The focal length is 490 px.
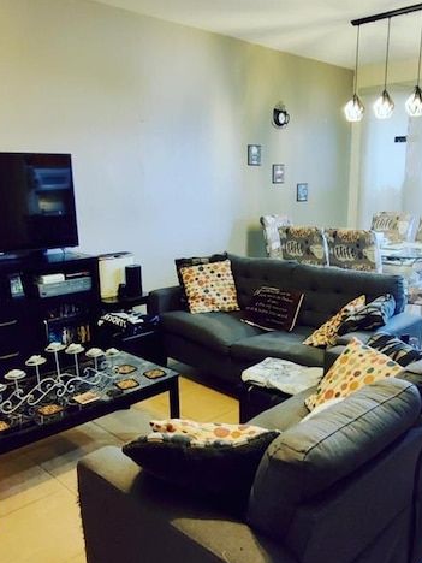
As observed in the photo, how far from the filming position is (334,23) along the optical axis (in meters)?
4.52

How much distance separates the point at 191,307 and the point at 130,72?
2.03 m

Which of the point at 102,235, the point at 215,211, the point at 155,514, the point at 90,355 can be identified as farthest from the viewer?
the point at 215,211

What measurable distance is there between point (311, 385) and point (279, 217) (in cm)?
319

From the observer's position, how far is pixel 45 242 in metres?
3.65

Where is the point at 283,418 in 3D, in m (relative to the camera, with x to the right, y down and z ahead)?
(0.31, 0.60, 2.12)

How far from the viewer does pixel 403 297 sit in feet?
10.5

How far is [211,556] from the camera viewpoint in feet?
3.64

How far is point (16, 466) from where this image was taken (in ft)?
8.46

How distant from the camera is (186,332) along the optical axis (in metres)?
3.59

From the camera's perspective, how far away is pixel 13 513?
86.8 inches

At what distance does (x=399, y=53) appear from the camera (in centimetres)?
570

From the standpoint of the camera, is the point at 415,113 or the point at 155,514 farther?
the point at 415,113

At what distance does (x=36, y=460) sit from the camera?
263cm

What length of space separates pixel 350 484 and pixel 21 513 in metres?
1.65

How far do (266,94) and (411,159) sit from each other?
2.11m

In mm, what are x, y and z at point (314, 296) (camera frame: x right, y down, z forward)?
(749, 114, 3554)

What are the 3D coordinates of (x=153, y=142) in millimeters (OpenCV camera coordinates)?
(-506, -1215, 4406)

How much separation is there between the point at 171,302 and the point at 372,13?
9.81 feet

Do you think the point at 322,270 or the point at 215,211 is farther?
the point at 215,211

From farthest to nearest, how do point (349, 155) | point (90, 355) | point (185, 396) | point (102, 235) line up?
point (349, 155) → point (102, 235) → point (185, 396) → point (90, 355)

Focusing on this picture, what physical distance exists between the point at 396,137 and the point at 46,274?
4911 mm

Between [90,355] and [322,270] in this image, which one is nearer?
[90,355]
